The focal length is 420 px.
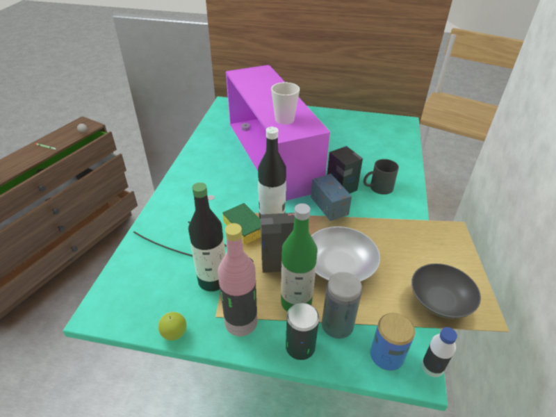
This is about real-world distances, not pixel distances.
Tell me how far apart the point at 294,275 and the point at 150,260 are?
0.431 metres

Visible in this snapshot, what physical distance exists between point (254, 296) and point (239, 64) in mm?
1125

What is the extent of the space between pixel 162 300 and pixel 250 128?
0.802 meters

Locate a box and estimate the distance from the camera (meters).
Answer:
[331, 197], 1.203 meters

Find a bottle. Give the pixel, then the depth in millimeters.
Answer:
(298,262), 870 millimeters

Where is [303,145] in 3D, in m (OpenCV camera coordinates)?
(0.072, -0.178, 1.191)

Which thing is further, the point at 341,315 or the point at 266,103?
the point at 266,103

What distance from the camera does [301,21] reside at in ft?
5.067

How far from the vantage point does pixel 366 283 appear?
3.493ft

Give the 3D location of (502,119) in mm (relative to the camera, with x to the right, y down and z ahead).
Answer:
(833, -329, 1566)

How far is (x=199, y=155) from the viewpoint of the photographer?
148.5cm

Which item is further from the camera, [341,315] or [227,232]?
[341,315]

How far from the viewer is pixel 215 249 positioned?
0.952 metres

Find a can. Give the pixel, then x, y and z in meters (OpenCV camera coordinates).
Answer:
[392, 341], at (0.224, 0.261, 0.825)

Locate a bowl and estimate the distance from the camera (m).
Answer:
[345, 253], 1.135 m

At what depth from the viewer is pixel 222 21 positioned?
1601 mm

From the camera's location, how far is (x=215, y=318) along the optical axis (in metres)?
0.986

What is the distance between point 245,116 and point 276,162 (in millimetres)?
617

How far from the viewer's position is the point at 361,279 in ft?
3.432

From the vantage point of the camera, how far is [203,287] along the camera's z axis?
103.7cm

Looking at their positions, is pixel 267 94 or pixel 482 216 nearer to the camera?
pixel 267 94
